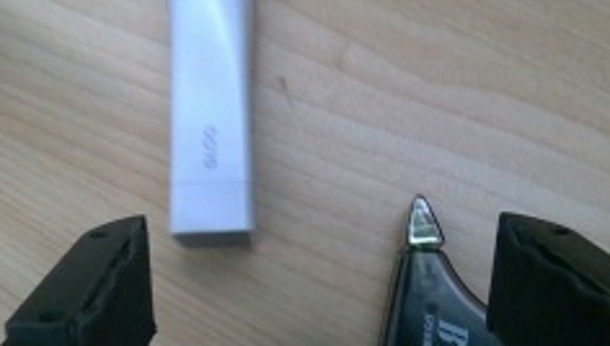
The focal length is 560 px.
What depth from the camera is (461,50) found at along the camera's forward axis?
6.65 inches

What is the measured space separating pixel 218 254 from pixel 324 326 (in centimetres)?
3.3

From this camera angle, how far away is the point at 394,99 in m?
0.162

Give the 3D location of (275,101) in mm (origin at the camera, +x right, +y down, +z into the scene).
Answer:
(-9, -20, 159)

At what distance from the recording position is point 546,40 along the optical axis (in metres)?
0.172

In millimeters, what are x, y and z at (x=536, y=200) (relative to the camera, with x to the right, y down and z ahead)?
(62, 8, 155)

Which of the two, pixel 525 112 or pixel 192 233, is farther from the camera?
pixel 525 112

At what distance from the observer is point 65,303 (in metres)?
0.066

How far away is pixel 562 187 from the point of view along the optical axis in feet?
0.514

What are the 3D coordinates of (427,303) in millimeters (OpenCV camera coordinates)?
(28, 30, 129)

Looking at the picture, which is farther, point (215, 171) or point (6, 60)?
point (6, 60)

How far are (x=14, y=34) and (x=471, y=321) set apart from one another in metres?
0.146

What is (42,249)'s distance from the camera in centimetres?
14.1

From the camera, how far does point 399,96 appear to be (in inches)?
6.39

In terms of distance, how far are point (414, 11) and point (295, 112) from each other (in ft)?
0.159

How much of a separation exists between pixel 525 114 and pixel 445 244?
4.5cm

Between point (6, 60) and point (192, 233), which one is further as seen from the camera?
point (6, 60)

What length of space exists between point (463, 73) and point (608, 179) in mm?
49

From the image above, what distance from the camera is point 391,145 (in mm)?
157

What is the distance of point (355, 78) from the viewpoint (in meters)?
0.163
